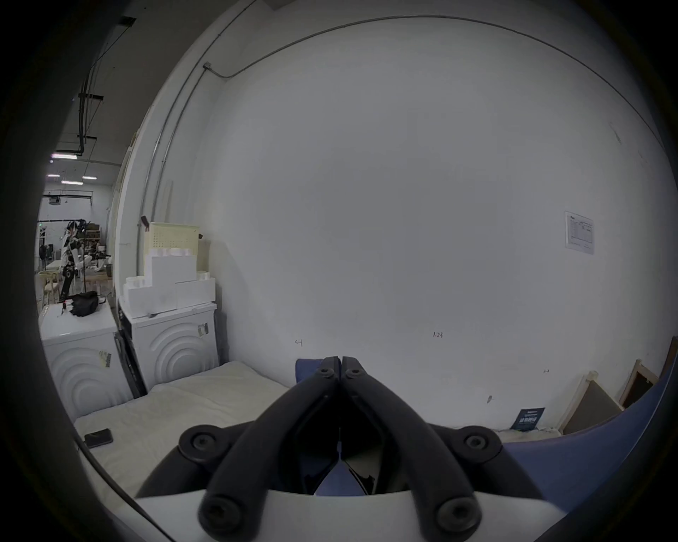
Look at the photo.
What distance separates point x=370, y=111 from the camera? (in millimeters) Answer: 772 mm
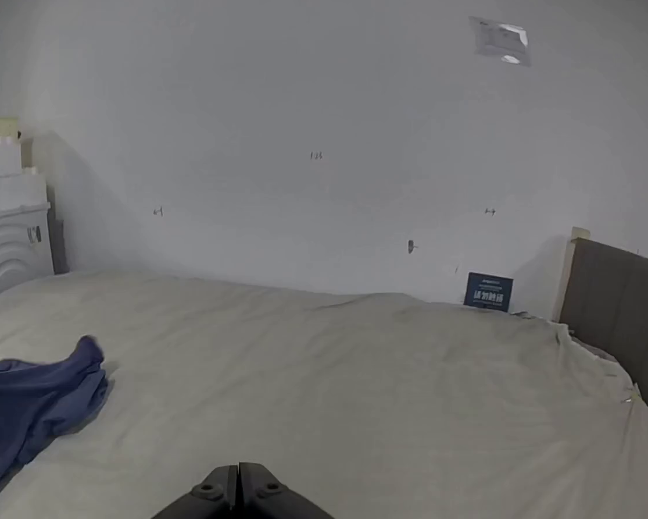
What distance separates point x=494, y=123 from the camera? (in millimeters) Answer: 1020 mm
